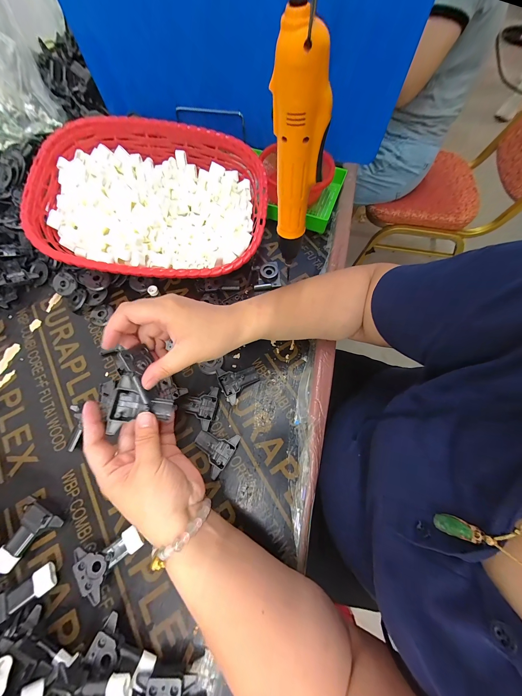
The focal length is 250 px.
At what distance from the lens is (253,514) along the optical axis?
312 mm

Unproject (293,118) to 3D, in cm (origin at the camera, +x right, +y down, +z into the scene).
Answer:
(2.5, -17.9, 19.2)

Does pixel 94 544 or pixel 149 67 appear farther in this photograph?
pixel 149 67

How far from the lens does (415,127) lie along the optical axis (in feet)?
2.32

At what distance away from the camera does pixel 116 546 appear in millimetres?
286

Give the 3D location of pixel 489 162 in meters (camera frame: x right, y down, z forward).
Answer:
(0.903, -0.731, 0.971)

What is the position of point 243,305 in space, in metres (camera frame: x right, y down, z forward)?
(-0.020, -0.050, 0.289)

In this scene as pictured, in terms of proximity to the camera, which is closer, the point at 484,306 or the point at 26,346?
the point at 484,306

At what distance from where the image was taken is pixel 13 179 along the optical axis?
16.60 inches

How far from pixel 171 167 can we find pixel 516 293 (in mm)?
517

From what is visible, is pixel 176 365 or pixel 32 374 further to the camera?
pixel 32 374

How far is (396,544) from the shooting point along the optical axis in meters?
0.21

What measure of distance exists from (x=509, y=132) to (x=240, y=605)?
145.7 cm

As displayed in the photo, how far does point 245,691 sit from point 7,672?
0.21 meters

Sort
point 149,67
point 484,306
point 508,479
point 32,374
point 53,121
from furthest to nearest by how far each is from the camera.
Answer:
point 53,121
point 149,67
point 32,374
point 484,306
point 508,479

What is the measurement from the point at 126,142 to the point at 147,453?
0.51m

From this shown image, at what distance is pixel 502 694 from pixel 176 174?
648 mm

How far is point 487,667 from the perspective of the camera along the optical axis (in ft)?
0.45

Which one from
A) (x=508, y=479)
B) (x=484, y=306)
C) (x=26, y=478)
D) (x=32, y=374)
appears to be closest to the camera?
(x=508, y=479)

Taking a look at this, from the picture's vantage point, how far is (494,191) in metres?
1.07

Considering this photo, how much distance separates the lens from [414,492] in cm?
21.2

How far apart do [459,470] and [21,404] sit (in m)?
0.54

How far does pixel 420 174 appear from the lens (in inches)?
32.18
